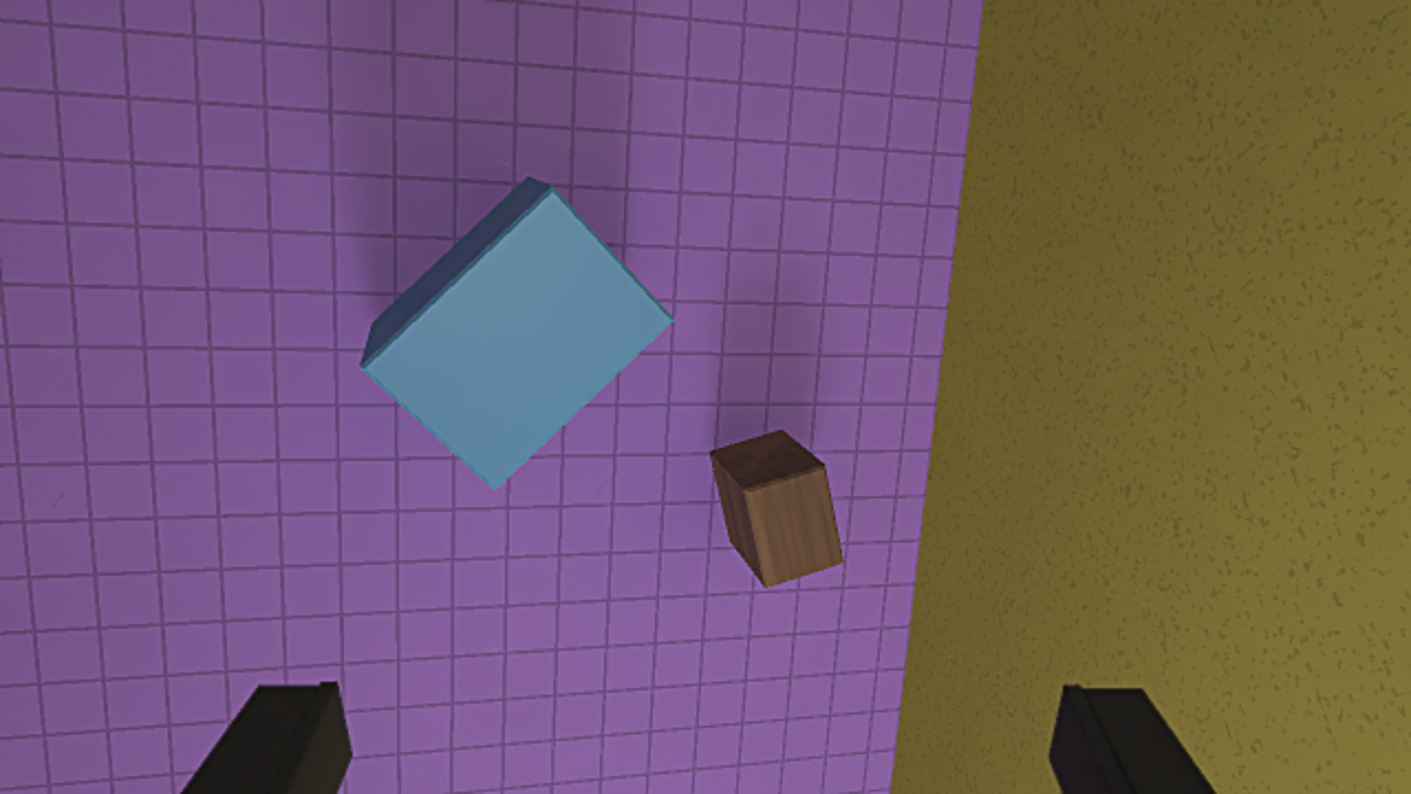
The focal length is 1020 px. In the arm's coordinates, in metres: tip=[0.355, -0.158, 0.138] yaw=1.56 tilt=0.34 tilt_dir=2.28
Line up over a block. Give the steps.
Block: pixel (512, 331)
Going straight down, the gripper lands at: (545, 390)
Error right in the image ≈ -0.008 m
Error up in the image ≈ 0.017 m
Image right, in the arm's axes = (cos(yaw), sin(yaw)) = (cos(1.56), sin(1.56)) = (0.011, 1.000)
Image up, in the arm's axes = (-sin(yaw), cos(yaw)) = (-1.000, 0.011)
Move = error right × image right + error up × image up = -0.008 × (0.011, 1.000) + 0.017 × (-1.000, 0.011) = (-0.017, -0.008) m
Target = tip + move = (0.355, -0.158) + (-0.017, -0.008) = (0.338, -0.166) m
Distance to move = √((-0.017)² + (-0.008)²) = 0.019 m
Lined up before moving (within 0.02 m)? 0.019 < 0.02, so yes
